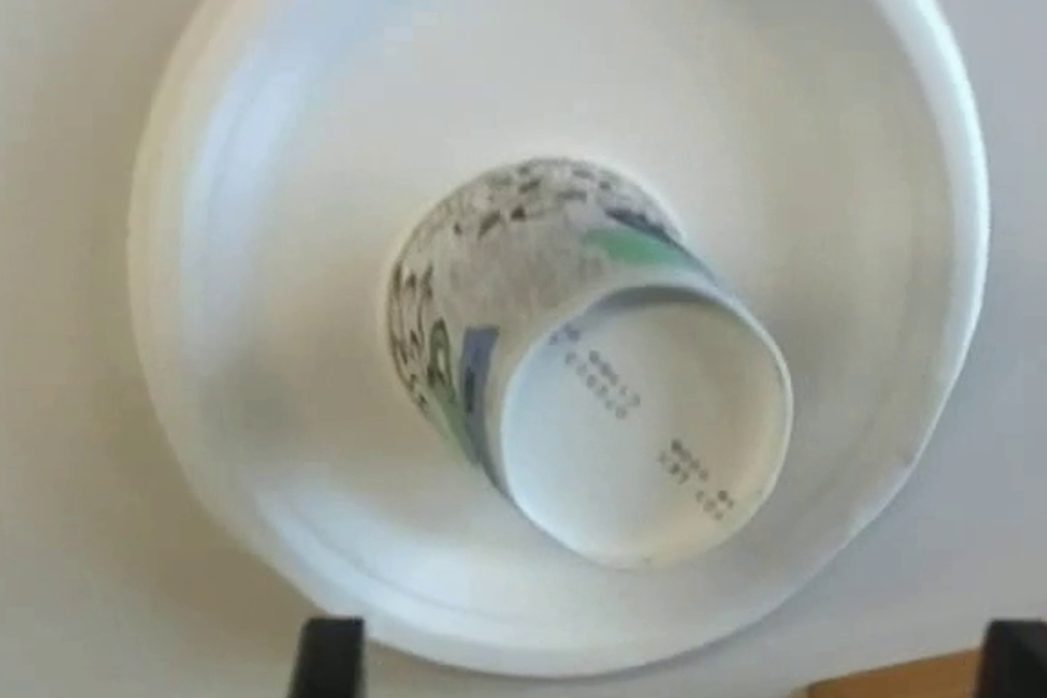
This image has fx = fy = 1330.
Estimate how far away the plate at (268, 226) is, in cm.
35.0
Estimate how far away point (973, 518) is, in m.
0.401
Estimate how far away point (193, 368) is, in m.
0.352
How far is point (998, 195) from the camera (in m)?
0.364
